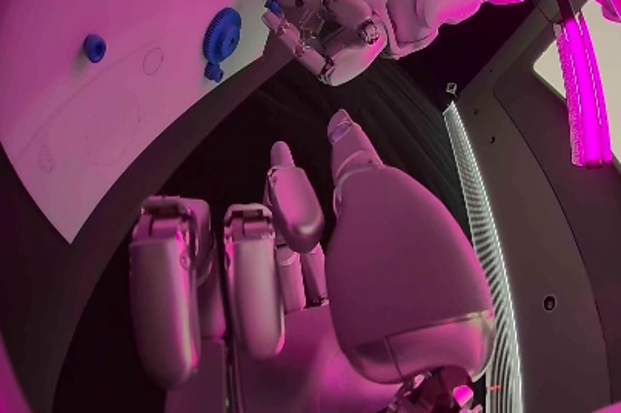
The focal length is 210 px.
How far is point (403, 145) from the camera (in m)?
1.456
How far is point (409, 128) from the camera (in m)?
1.680
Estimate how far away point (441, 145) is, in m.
2.161
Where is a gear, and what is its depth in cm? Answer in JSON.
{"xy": [222, 36], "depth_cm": 20.1}
